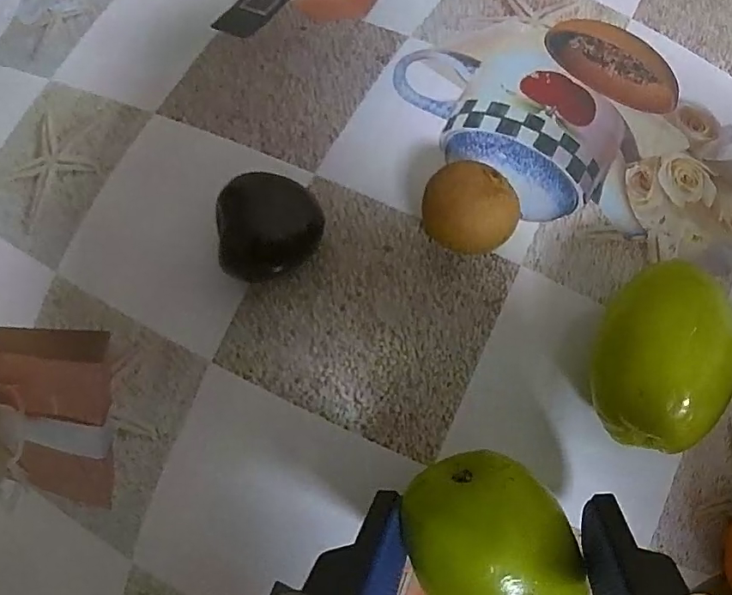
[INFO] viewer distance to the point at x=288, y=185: 5 inches
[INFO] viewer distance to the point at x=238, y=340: 6 inches
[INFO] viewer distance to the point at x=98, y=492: 5 inches
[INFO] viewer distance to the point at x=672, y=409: 4 inches
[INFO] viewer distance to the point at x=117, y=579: 5 inches
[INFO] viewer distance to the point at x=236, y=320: 6 inches
